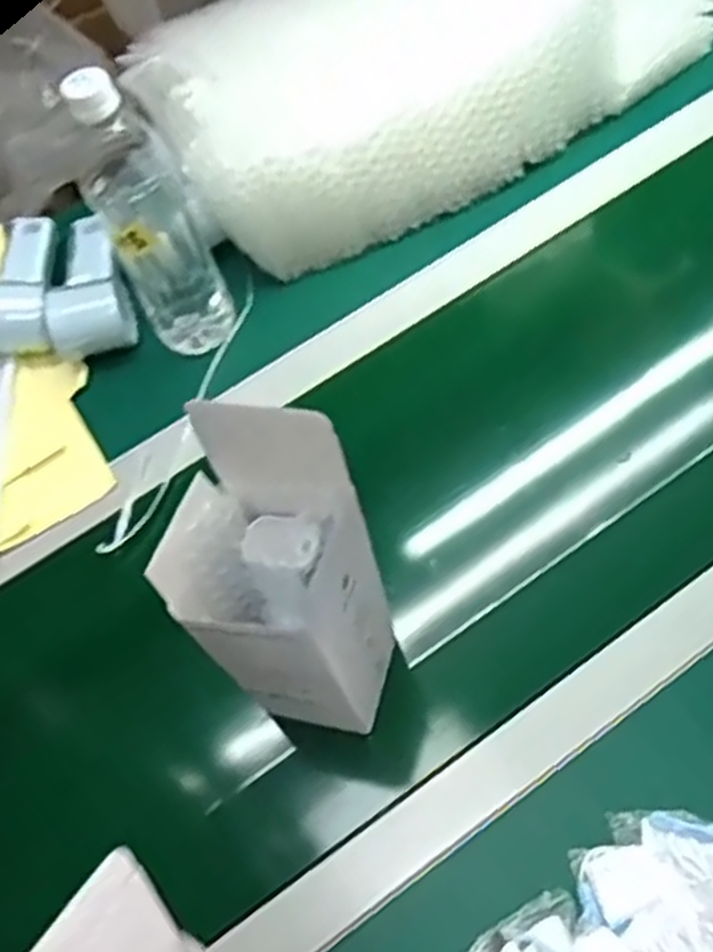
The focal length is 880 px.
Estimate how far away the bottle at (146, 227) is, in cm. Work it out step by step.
Opposite edges: (73, 71), (218, 348)
Real size ≈ 23.0 cm
Size in the image = √((218 - 73)² + (348 - 71)²) = 313 px
Depth = focal length · real size / size in the image = 880 · 23.0 / 313 = 64.7 cm
